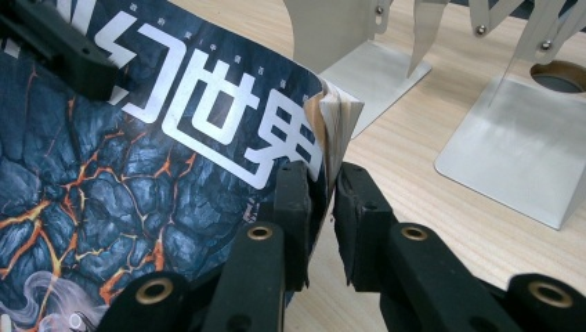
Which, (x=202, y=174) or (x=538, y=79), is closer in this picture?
(x=202, y=174)

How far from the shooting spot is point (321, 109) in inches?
3.43

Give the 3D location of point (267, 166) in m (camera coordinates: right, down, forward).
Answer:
(-0.010, 0.000, 0.116)

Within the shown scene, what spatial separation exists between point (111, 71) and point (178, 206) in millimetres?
65

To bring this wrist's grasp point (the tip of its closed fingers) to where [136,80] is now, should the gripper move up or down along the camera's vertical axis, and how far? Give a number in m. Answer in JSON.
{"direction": "up", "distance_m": 0.045}

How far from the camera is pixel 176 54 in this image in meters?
0.123

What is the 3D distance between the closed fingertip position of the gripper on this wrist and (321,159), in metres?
0.014

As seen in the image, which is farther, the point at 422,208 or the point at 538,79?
the point at 538,79

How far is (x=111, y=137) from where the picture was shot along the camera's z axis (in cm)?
14.0

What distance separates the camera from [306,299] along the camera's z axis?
18.1 cm

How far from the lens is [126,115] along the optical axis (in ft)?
0.445

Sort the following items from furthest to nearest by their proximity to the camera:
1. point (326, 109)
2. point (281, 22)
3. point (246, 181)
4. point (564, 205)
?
1. point (281, 22)
2. point (564, 205)
3. point (246, 181)
4. point (326, 109)

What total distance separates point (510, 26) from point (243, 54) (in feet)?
1.200

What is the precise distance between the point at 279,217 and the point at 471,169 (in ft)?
0.668

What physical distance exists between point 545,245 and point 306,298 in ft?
0.498

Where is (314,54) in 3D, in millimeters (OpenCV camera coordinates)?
(21, -109, 295)

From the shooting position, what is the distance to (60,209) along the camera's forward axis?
15.5 centimetres

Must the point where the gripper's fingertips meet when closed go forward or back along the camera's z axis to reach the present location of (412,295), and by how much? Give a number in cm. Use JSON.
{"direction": "back", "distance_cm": 5.4}

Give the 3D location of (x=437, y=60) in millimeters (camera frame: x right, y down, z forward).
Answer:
(150, -110, 310)

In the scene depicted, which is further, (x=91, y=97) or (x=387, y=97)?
(x=387, y=97)

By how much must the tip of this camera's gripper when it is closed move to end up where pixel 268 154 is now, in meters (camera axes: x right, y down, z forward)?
(-0.018, -0.011, 0.003)

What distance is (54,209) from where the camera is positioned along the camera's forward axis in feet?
0.511

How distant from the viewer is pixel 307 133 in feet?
0.350

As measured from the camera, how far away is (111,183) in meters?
0.146

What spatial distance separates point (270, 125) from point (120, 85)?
3.04 inches

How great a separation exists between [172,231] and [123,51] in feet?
0.275

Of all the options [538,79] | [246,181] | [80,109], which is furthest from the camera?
[538,79]
